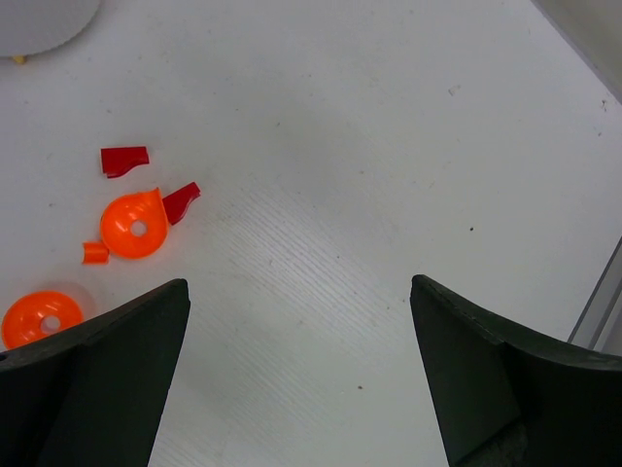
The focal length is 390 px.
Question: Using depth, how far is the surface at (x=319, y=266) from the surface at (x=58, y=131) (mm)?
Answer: ~230 mm

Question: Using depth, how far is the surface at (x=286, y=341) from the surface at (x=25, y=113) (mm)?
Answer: ~266 mm

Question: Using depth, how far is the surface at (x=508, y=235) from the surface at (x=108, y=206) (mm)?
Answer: ~375 mm

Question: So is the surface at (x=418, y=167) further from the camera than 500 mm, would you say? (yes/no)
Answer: no

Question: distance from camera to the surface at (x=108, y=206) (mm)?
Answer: ~277 mm

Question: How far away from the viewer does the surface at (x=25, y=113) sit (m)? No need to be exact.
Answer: ~0.28 m

